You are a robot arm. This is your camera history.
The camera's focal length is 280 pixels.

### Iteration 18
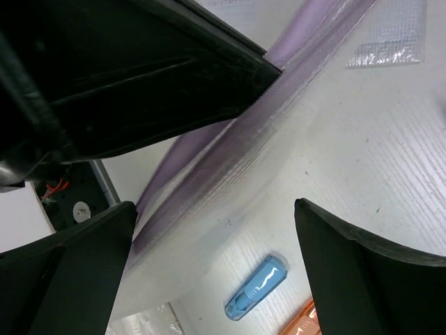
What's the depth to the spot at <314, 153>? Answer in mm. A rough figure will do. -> 273 millimeters.
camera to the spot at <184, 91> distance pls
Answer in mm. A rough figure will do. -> 98 millimeters.
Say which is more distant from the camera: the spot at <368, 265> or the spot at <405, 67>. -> The spot at <405, 67>.

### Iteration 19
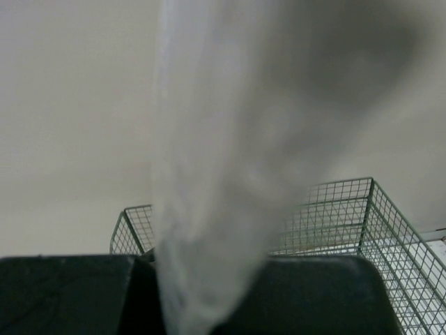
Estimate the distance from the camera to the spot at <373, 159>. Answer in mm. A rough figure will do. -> 536 millimeters.
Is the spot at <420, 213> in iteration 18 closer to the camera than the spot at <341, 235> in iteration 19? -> Yes.

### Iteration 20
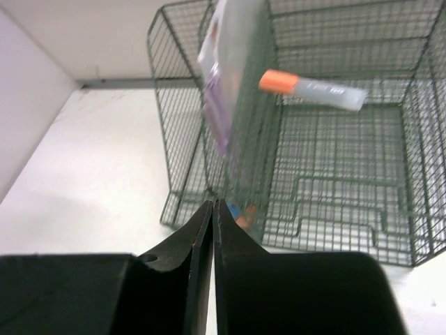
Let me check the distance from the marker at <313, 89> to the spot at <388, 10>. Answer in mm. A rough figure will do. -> 257 millimeters.
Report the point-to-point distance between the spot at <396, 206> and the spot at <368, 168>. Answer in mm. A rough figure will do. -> 77 millimeters.

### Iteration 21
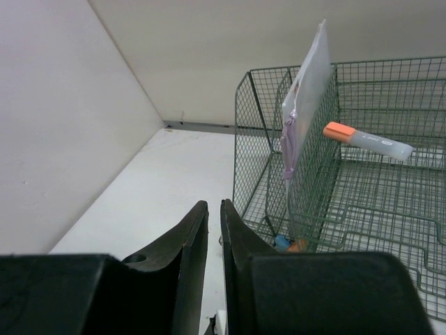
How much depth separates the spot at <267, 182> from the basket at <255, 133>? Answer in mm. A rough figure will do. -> 172 millimeters.
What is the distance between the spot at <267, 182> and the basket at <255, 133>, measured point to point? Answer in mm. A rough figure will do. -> 223 millimeters.
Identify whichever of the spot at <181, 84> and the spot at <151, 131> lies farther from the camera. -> The spot at <151, 131>.

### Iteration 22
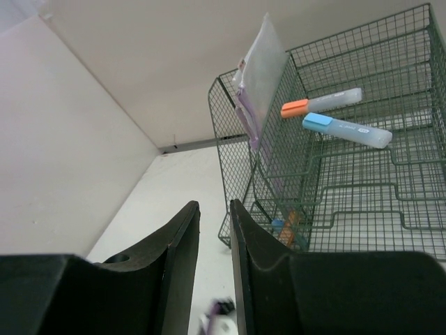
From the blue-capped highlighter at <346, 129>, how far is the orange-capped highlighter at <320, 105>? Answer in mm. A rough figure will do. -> 70 millimeters.
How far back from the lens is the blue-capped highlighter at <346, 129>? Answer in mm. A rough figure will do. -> 340 millimeters.
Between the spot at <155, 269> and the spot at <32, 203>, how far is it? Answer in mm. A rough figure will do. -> 860 millimeters.
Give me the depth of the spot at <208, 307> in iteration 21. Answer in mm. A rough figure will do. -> 518 millimeters.
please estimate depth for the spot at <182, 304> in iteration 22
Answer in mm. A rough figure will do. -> 104 millimeters.
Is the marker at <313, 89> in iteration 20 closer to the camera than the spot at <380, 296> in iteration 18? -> No.
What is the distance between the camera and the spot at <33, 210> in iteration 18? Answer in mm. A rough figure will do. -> 410 millimeters.
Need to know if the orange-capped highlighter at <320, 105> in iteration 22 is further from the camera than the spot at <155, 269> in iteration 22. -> Yes.
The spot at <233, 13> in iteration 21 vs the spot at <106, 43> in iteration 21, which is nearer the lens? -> The spot at <233, 13> in iteration 21.
